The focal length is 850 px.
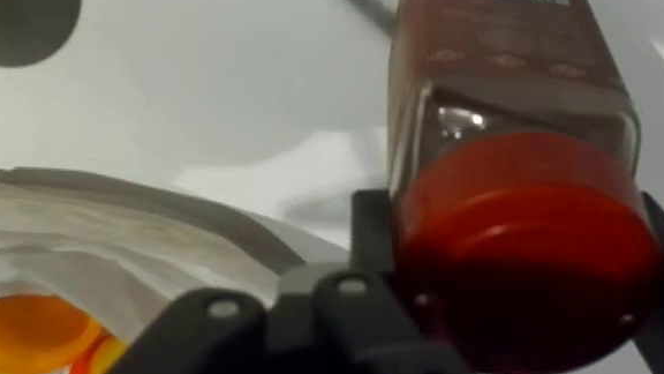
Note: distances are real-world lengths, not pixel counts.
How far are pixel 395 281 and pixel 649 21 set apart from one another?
0.13 metres

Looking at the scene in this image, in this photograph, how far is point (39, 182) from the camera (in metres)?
0.27

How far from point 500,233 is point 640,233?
2.2 cm

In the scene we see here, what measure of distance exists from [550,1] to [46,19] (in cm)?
14.9

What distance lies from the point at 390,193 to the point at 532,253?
3.6 cm

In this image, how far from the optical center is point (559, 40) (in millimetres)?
157

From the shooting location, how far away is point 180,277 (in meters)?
0.23

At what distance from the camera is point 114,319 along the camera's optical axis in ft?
0.72

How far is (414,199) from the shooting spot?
0.14m

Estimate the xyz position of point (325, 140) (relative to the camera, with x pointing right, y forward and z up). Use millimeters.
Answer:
(-2, 252, 14)

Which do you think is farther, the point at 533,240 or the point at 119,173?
the point at 119,173

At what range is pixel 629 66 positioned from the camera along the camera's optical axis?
23.0 cm

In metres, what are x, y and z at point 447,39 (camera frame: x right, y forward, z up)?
(0.022, 0.156, 0.028)

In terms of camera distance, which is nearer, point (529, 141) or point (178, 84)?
point (529, 141)

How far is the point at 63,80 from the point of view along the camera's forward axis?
254 millimetres

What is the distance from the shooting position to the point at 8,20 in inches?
9.74

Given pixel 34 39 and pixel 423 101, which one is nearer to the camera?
pixel 423 101
